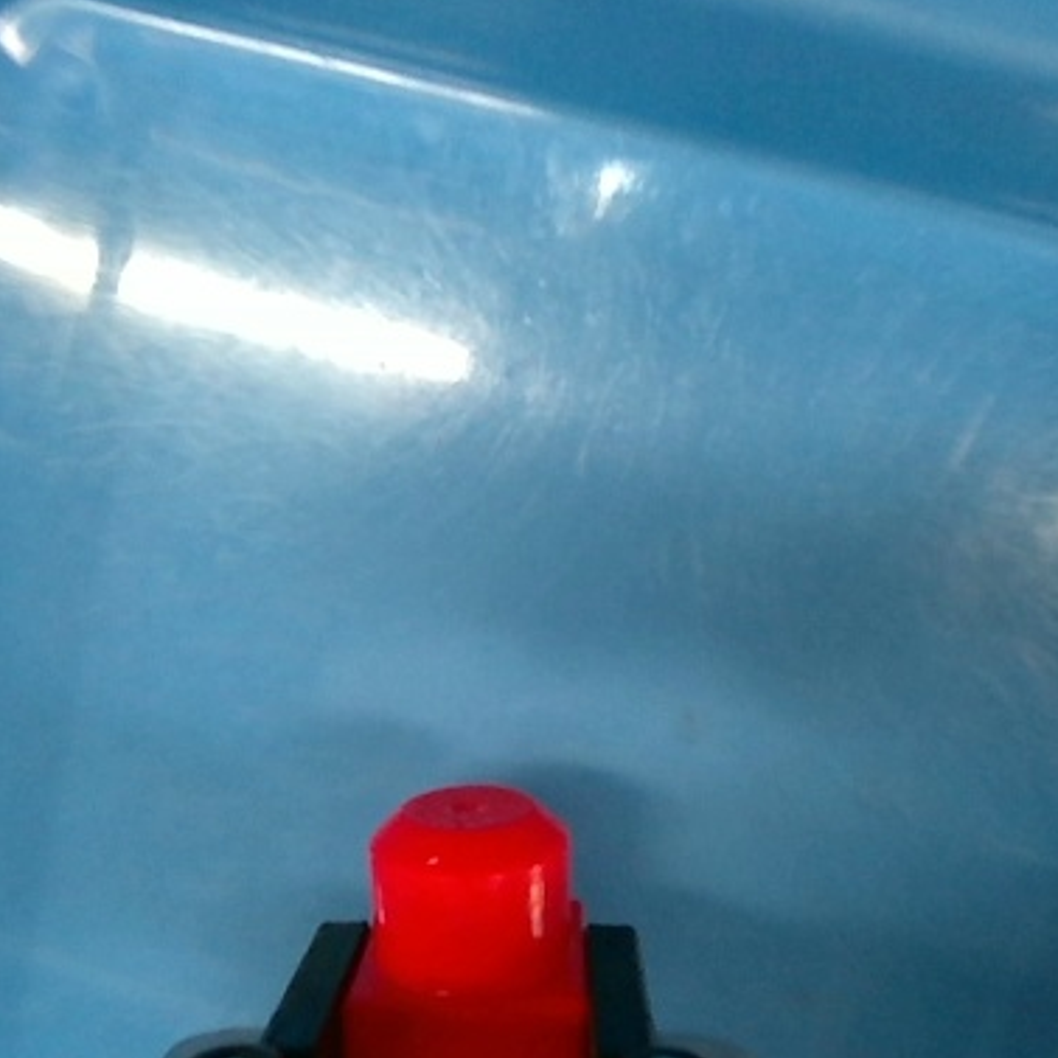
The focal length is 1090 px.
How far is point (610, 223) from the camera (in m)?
0.162
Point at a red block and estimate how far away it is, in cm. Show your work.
Pixel: (467, 1003)
Edges: (346, 1030), (588, 1025)
Size in the image = sqrt((588 - 346)^2 + (1030 - 1025)^2) = 242 px
Physical size ≈ 3.0 cm
Depth = focal length * physical size / size in the image = 1090 * 3.0 / 242 = 13.5 cm
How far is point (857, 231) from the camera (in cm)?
16.0
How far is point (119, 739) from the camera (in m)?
0.180
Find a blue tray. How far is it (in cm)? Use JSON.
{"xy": [792, 405], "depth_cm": 16.5}
